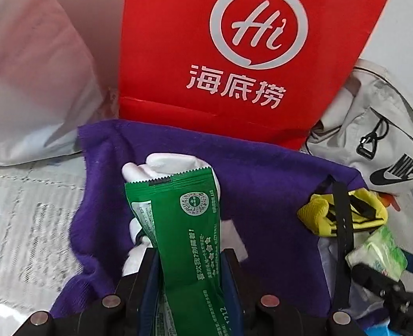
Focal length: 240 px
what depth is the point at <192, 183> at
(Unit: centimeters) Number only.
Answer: 11.7
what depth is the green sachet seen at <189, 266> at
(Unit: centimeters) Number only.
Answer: 10.6
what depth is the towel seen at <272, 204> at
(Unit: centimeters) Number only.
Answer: 25.7
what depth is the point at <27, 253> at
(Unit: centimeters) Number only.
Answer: 15.2
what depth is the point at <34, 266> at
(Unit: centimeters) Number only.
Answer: 14.8
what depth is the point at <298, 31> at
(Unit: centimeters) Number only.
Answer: 17.7
